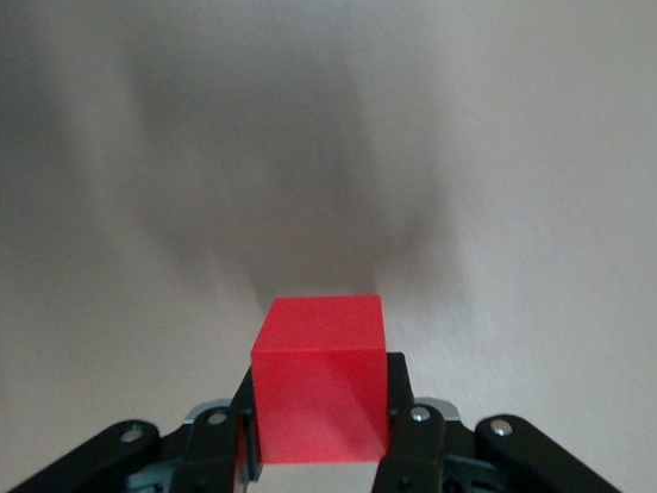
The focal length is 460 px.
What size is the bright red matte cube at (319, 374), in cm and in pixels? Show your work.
True size ≈ 4.8 cm
Edges: (317, 298), (322, 462)
Apparent size = √((322 - 317)² + (462 - 298)²) = 164 px
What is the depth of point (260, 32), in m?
0.193
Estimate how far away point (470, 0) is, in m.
0.190
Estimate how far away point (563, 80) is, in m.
0.190
